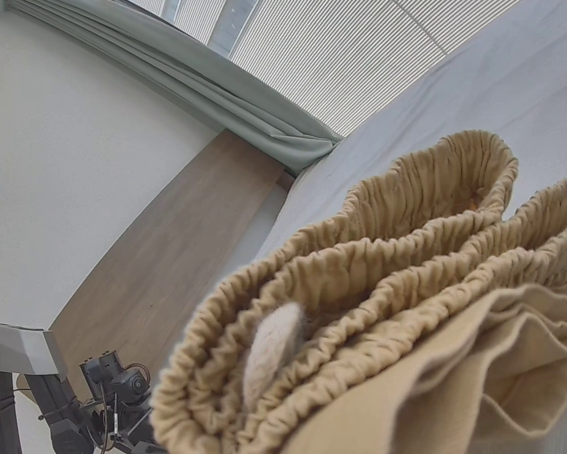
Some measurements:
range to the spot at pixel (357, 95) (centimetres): 115
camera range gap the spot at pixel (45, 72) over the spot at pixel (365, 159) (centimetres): 26
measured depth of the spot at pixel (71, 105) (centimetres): 104
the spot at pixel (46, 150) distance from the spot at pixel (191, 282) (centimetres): 90
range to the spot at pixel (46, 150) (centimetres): 90
